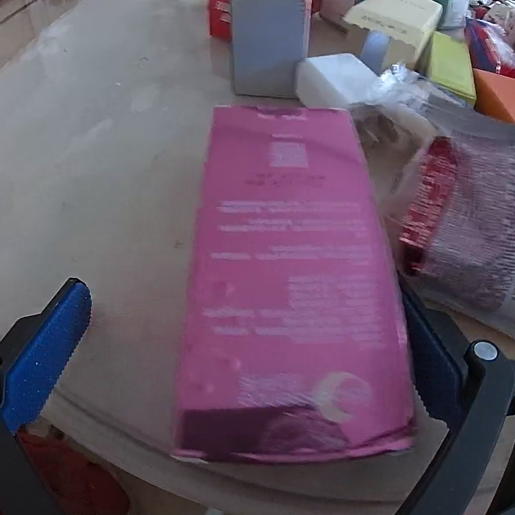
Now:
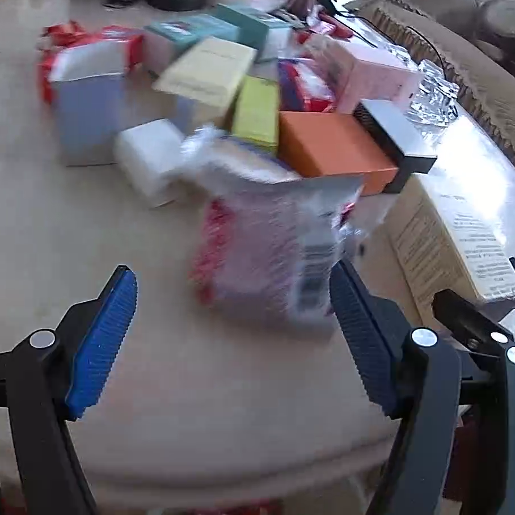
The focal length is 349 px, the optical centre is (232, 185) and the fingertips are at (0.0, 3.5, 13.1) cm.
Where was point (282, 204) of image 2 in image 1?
out of view
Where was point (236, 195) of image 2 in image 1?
[462, 137]
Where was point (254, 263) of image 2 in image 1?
[480, 227]
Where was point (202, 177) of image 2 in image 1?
[406, 114]
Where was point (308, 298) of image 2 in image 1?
out of view
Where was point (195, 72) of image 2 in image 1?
[386, 12]
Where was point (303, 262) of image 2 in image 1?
out of view
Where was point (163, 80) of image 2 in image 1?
[352, 15]
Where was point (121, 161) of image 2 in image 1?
[304, 93]
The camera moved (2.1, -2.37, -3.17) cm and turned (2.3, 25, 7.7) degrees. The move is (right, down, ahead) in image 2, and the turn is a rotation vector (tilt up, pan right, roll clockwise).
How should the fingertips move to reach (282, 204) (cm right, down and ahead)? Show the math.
Match in image 1: out of view, so can't triangulate
Depth ≈ 14.2 cm
Right of the camera = (x - centre x) · depth / focal length = (282 - 232) · 14.2 / 349 = 2.0 cm
Down from the camera = (y - centre y) · depth / focal length = (204 - 185) · 14.2 / 349 = 0.8 cm
Offset = (right, down, depth) - fingertips = (2.0, 0.8, 14.2) - (0.0, 3.5, 13.1) = (2.0, -2.7, 1.1) cm
Would closing now pinch that exact spot? no
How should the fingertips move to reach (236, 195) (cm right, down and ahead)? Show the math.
Match in image 1: (462, 137)
Lens distortion: too large to triangulate
Depth ≈ 15.0 cm
Right of the camera = (x - centre x) · depth / focal length = (236 - 232) · 15.0 / 349 = 0.2 cm
Down from the camera = (y - centre y) · depth / focal length = (195 - 185) · 15.0 / 349 = 0.4 cm
Offset = (right, down, depth) - fingertips = (0.2, 0.4, 15.0) - (0.0, 3.5, 13.1) = (0.2, -3.1, 1.9) cm
Would closing now pinch that exact spot? no
